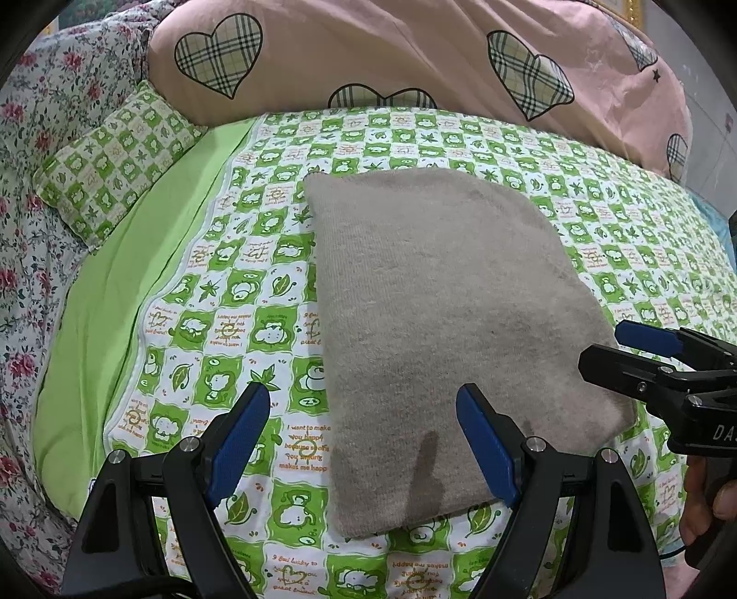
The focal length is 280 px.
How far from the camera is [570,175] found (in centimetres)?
34.4

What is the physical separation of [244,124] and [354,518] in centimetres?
64.2

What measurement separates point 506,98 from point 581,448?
598 mm

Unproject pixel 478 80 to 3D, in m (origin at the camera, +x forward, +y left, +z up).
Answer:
(0.379, -0.221, 0.438)

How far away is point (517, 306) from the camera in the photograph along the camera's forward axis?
17.7 centimetres

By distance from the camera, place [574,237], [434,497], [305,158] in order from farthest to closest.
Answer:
1. [305,158]
2. [574,237]
3. [434,497]

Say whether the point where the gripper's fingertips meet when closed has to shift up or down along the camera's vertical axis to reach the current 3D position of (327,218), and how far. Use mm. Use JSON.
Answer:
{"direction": "up", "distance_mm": 119}

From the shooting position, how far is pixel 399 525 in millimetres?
129

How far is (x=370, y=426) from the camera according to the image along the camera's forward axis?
15.1cm

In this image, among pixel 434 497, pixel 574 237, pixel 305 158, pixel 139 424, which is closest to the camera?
pixel 434 497

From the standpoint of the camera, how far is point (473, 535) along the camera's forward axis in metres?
0.133

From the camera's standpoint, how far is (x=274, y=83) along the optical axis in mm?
416

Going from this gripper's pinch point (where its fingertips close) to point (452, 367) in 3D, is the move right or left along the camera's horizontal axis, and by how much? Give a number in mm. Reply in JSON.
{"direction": "right", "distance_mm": 53}

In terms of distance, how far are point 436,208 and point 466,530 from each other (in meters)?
0.262

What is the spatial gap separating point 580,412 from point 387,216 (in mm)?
219

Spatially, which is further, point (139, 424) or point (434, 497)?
point (139, 424)

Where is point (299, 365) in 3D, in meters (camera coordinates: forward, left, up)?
(0.218, 0.050, -0.044)

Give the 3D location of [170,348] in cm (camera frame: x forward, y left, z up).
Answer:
(22.0, 18.0, -3.6)

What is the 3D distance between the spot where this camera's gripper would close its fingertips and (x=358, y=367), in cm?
3.7

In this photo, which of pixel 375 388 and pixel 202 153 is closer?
pixel 375 388

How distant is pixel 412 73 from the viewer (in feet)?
1.259

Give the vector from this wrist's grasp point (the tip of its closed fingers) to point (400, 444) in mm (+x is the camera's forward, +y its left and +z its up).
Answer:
(15, -21, -41)

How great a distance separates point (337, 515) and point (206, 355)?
0.171 meters

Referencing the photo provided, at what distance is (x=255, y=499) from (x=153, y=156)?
604 mm

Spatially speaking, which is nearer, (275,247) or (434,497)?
(434,497)

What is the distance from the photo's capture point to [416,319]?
0.578 ft

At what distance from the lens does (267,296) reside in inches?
10.17
